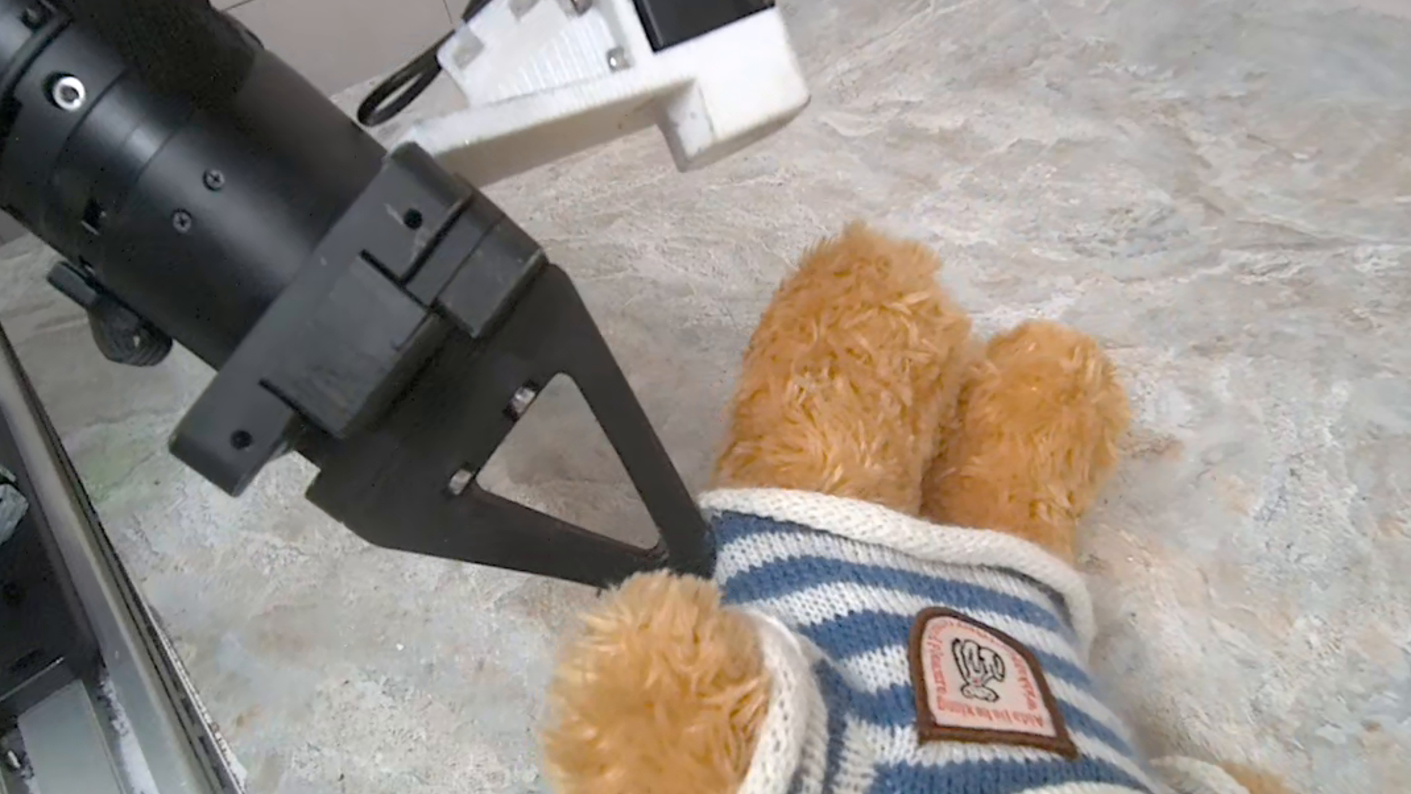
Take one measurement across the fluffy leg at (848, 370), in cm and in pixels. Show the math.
Real size ≈ 5.9 cm
Opposite edges: (750, 342), (947, 399)
Size in pixels = √((947 - 750)² + (399 - 342)²) = 205 px
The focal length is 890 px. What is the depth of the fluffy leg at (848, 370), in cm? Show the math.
Depth = focal length · real size / size in pixels = 890 · 5.9 / 205 = 25.6 cm
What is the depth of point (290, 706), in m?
0.312
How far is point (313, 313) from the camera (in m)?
0.151
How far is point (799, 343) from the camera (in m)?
0.249
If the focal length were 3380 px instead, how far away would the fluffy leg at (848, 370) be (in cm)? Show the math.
Depth = focal length · real size / size in pixels = 3380 · 5.9 / 205 = 97.3 cm
